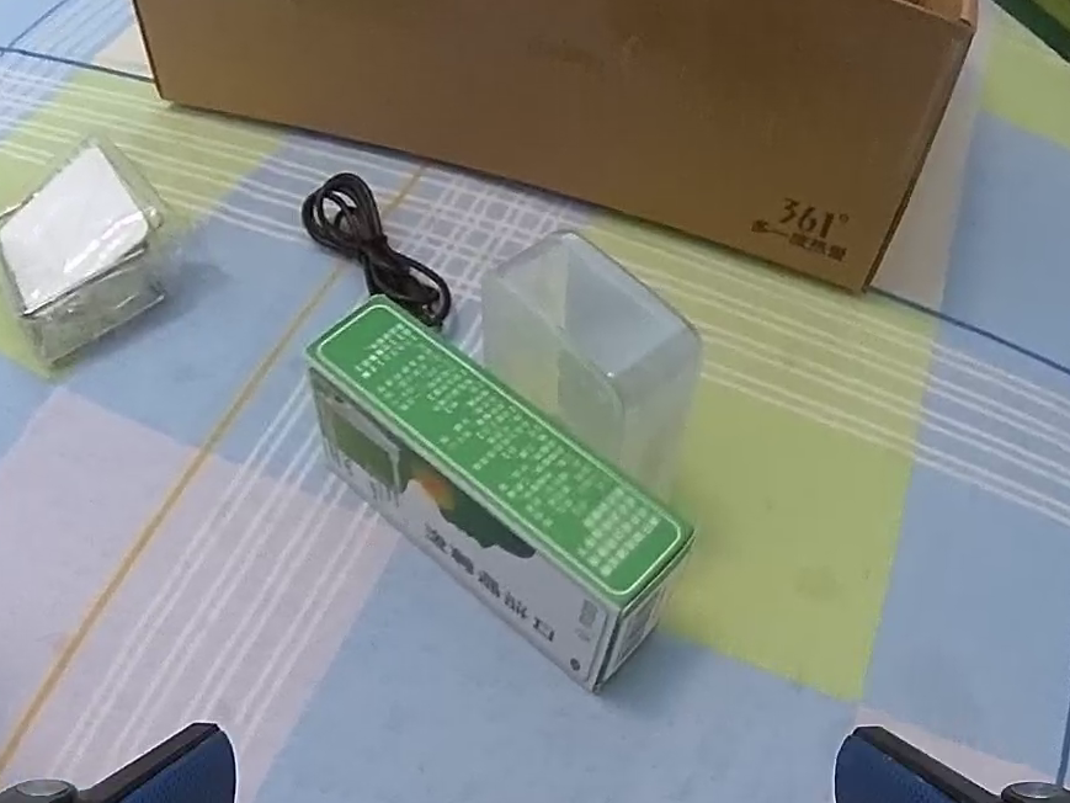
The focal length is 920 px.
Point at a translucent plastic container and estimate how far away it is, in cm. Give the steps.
Position in the image: (575, 329)
Endpoints: (494, 269), (686, 420)
Size in pixels = √((686 − 494)² + (420 − 269)²) = 244 px
Physical size ≈ 6.3 cm
Distance from the camera = focal length × physical size ÷ size in pixels = 920 × 6.3 ÷ 244 = 23.8 cm
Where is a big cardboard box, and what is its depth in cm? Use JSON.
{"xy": [677, 1], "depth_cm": 26.4}
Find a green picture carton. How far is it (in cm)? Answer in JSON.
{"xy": [479, 479], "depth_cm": 23.0}
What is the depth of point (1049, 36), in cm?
46.6
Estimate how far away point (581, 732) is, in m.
0.256
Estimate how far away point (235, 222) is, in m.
0.352
